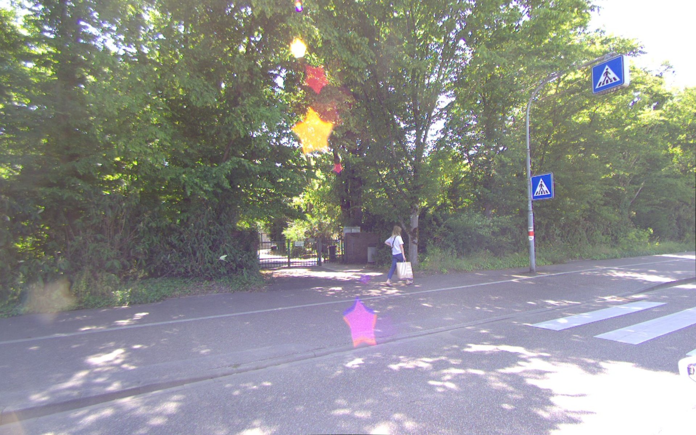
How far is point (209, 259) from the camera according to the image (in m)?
9.02

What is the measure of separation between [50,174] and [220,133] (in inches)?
197

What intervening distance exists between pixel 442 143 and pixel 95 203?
9443 mm

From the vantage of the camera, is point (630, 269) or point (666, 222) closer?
point (630, 269)

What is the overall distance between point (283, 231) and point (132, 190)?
21.4 meters

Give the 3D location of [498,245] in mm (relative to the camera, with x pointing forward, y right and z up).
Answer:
(14315, 5952, -993)

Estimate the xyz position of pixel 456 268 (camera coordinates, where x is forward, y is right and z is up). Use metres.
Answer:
(12.15, 3.61, -1.57)

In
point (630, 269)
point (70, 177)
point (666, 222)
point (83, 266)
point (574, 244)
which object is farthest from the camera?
point (666, 222)

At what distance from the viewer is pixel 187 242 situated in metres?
9.00

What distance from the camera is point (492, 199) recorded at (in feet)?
48.6

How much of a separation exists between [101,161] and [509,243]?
14.4 metres

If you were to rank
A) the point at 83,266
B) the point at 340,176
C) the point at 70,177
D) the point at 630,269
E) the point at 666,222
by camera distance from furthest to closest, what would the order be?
1. the point at 666,222
2. the point at 340,176
3. the point at 630,269
4. the point at 70,177
5. the point at 83,266

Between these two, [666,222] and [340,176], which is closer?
[340,176]

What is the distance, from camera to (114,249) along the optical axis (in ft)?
28.4

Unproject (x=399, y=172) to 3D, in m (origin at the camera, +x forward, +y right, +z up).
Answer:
(12.73, 1.75, 1.65)

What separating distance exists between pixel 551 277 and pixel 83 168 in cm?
1269

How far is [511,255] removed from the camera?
14.1m

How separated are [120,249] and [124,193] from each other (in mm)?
1500

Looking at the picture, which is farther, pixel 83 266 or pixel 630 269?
pixel 630 269

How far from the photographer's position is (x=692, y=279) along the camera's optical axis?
10846 millimetres

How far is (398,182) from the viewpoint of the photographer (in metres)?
13.7

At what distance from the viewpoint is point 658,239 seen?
20597 millimetres

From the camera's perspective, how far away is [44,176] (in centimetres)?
900
